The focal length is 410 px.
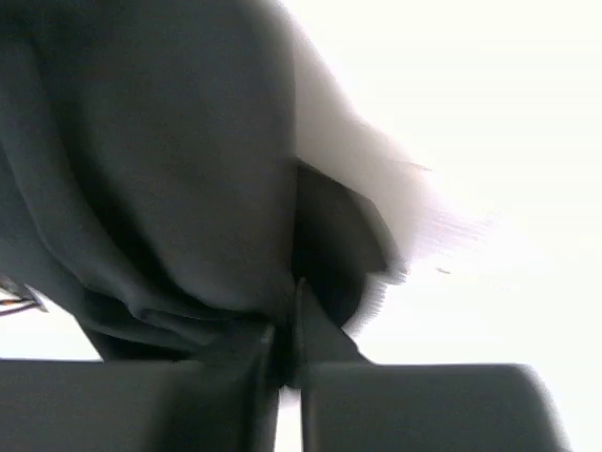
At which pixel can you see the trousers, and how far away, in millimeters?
(153, 170), 170 millimeters

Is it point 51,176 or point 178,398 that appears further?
point 51,176

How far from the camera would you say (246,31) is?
14.8cm

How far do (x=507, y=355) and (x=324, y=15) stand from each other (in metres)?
0.175

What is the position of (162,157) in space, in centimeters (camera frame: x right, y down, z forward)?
(-5.6, -2.8, 16.9)

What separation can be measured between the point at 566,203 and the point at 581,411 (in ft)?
0.421

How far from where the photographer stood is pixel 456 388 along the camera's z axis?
3.2 centimetres

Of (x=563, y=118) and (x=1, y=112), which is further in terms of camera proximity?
(x=1, y=112)

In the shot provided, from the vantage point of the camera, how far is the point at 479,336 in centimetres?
19.9

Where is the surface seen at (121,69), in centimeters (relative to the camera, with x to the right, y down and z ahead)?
(-7.1, -6.2, 16.5)

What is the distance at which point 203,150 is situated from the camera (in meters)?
0.164

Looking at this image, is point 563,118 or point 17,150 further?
point 17,150

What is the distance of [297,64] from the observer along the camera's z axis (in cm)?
15.3

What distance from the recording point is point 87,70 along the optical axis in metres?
0.169

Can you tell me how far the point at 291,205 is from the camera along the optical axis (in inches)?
6.61

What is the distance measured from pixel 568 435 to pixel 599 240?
0.455 ft

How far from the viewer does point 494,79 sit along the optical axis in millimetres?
125

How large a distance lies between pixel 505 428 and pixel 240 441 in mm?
38
